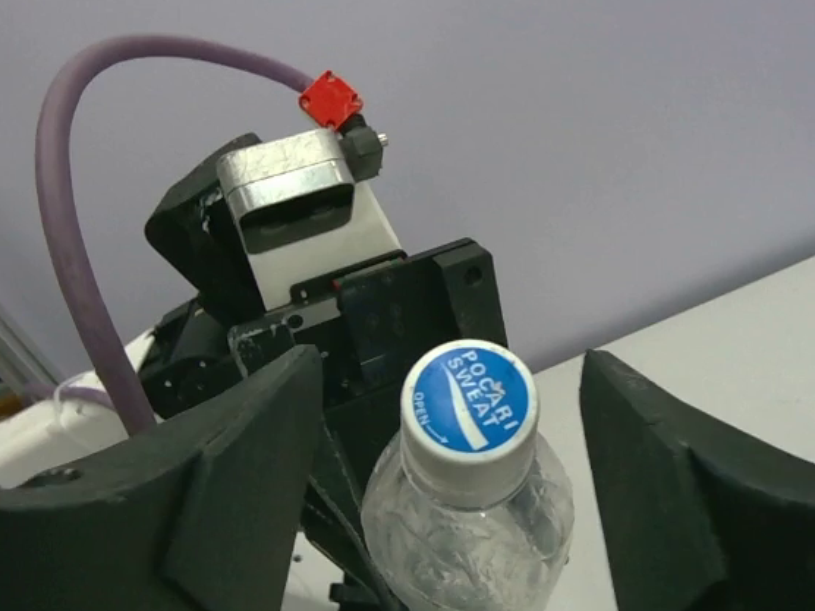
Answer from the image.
(1) how far left or right do the fingers have to go to be in line with the white cap located at x=469, y=409
Solution: Right 0.004 metres
(2) From where this photo was taken, how far away is the white cap located at x=469, y=409?
Solution: ~0.134 metres
